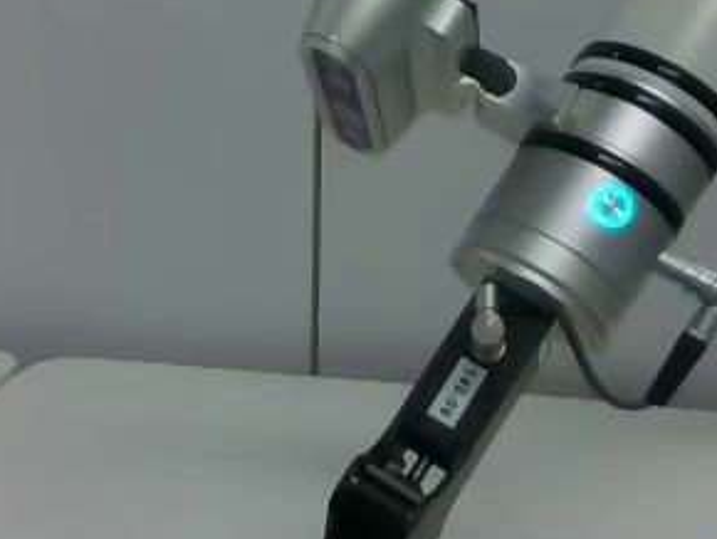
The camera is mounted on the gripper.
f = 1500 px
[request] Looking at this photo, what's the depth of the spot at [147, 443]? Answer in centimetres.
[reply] 73.1 centimetres
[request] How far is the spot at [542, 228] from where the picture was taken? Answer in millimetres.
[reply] 469 millimetres
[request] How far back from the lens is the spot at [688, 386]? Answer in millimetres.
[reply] 823 millimetres
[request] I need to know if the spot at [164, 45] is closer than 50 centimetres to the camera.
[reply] no
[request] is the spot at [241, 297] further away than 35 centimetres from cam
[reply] yes
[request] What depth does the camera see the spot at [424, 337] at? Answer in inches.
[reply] 33.7 inches
